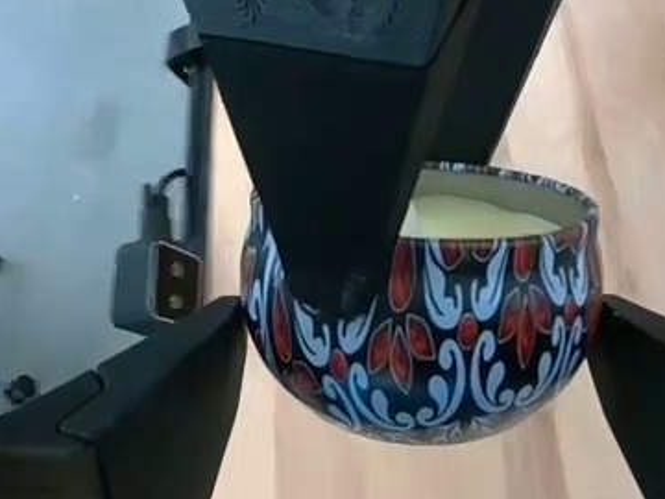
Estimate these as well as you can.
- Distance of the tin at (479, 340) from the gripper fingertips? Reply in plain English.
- Distance from the claw tips to the tin at (479, 340) is estimated at 2.8 cm.
